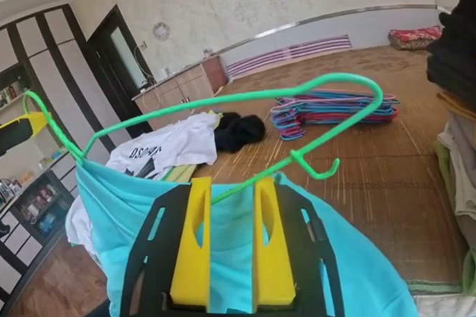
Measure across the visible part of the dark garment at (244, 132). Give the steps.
Real span ≈ 19.0 cm
Edge pixels: (214, 132), (264, 132)
Span in the image = 264 - 214 = 50 px
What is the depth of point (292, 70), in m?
1.591
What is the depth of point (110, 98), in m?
3.202
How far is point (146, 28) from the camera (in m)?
2.259
